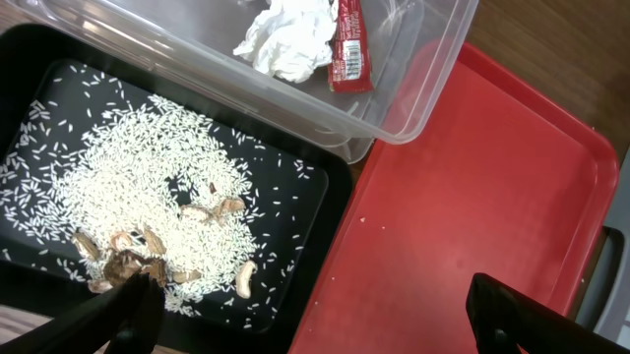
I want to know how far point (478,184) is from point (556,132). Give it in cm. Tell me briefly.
I'd say 12.3 cm.
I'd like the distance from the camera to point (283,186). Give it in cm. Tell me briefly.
About 29.4 cm.
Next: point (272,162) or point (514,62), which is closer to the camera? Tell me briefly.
Point (272,162) is nearer.
